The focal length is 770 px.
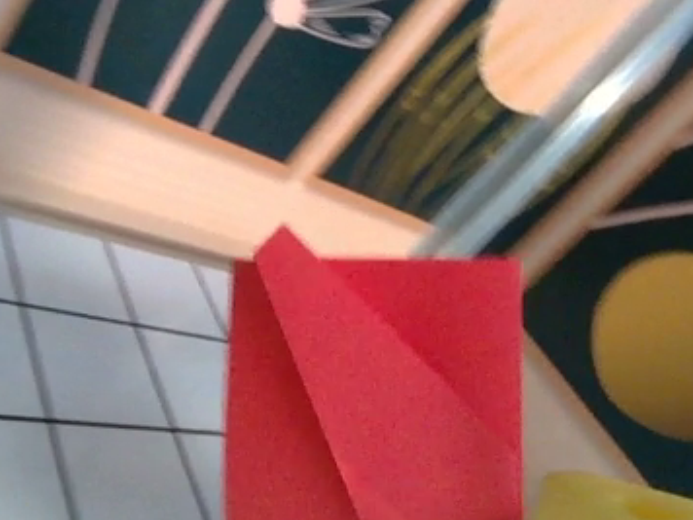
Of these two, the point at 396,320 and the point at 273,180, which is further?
the point at 273,180

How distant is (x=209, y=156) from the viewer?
69.9 centimetres

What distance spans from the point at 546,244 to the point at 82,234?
0.52 m

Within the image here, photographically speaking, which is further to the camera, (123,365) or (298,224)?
(298,224)

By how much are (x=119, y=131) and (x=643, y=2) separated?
566 mm

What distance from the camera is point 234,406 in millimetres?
263

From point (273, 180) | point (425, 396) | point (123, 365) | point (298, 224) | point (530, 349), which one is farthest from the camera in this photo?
point (530, 349)

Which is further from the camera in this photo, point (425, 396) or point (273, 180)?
point (273, 180)

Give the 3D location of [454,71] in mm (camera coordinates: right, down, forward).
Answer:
(106, -188, 780)

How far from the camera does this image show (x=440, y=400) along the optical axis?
242 mm

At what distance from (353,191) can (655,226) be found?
12.16 inches

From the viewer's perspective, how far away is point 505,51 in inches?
31.25

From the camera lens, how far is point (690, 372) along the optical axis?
784 mm

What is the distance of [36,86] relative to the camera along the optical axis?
56.3 cm

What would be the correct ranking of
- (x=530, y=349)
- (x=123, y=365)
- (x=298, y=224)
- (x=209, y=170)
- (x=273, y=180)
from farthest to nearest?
(x=530, y=349), (x=298, y=224), (x=273, y=180), (x=209, y=170), (x=123, y=365)

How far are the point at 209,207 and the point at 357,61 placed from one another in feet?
0.65

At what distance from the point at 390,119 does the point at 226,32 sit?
22.3 centimetres

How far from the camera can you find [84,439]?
18.89 inches

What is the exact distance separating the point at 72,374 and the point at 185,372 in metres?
0.11

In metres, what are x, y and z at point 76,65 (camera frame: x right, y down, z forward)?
(-0.208, -0.151, 0.569)

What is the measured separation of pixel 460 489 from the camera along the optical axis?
9.44 inches

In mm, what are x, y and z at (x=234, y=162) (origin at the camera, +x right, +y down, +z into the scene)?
(-106, -92, 721)

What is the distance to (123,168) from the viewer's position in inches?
25.87
